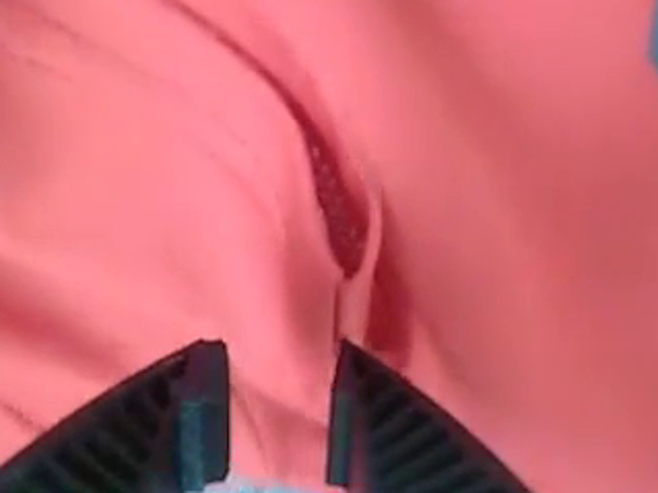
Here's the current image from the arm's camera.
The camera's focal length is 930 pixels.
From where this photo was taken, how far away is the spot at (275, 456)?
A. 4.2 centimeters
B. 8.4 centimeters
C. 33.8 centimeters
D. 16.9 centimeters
D
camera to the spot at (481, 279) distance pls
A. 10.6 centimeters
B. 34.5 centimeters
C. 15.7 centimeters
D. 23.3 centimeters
C
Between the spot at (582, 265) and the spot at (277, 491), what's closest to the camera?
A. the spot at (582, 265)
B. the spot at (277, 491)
A
